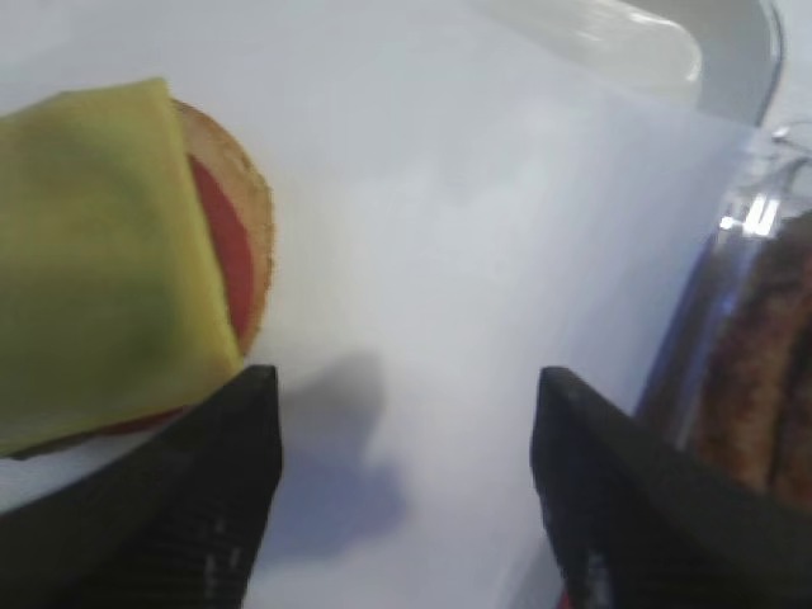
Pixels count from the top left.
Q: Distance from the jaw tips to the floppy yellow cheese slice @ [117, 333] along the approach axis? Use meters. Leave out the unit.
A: 0.036
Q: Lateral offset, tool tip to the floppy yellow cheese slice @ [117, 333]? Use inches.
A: left: 2.8
